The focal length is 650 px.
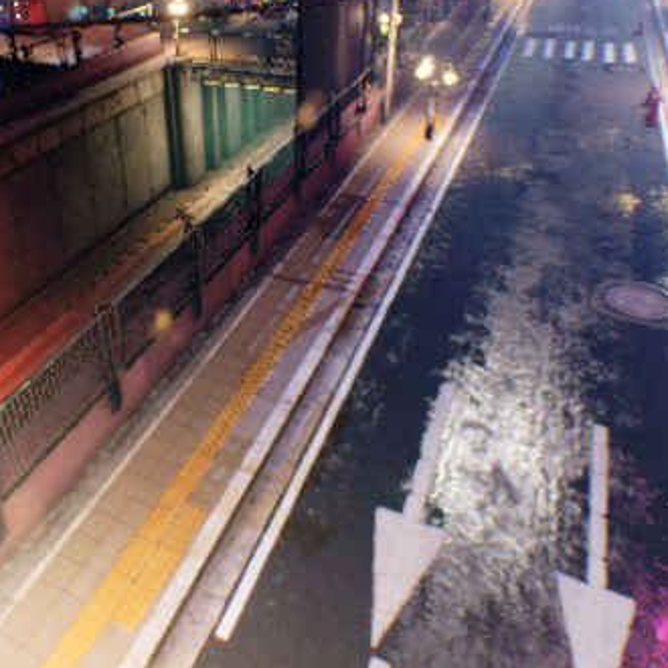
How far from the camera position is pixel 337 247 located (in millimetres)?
13801

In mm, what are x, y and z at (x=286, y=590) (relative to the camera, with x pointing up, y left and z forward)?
(-2893, 624, 8055)

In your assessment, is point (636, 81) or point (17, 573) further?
point (636, 81)

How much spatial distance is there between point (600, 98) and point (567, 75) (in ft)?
8.89

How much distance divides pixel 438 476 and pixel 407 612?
79.0 inches

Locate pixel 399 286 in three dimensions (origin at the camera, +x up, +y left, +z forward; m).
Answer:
(1.01, -1.22, 13.16)

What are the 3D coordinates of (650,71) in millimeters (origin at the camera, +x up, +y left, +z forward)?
(10005, -11719, 25437)

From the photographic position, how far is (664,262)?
1433cm

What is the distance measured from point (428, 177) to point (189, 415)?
1033 cm

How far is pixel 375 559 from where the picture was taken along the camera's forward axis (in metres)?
8.48

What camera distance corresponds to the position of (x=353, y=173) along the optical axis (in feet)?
55.4

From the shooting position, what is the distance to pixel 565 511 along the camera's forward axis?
30.5ft

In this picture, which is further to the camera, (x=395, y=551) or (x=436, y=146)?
(x=436, y=146)

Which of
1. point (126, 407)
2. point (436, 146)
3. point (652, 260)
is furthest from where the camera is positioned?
point (436, 146)

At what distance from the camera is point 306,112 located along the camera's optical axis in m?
21.3

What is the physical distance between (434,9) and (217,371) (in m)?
25.9

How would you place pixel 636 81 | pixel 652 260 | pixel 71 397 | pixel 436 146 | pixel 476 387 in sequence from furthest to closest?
pixel 636 81
pixel 436 146
pixel 652 260
pixel 476 387
pixel 71 397

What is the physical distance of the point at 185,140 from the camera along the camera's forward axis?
27.9m

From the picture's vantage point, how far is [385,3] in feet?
219

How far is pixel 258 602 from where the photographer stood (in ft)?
25.9

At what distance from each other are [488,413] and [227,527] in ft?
14.2

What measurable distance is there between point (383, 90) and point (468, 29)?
14448mm

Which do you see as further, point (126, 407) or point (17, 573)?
point (126, 407)
